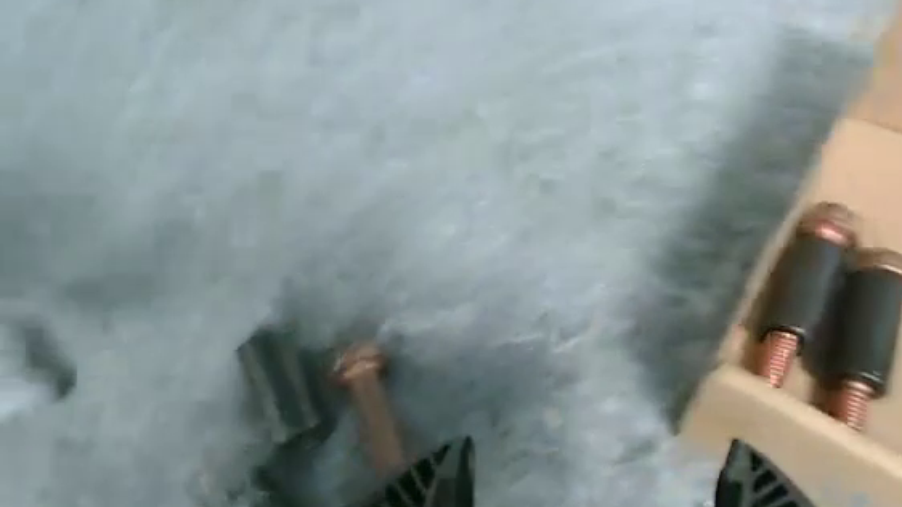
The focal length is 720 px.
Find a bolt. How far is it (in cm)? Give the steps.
Pixel: (358, 368)
Endpoints: (354, 344), (379, 472)
Apparent size = √((379 − 354)² + (472 − 344)²) = 130 px
Actual size ≈ 3.8 cm
Distance = focal length × actual size ÷ apparent size = 720 × 3.8 ÷ 130 = 21.0 cm
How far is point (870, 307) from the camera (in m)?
0.211
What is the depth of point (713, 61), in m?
0.278
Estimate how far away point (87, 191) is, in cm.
25.4
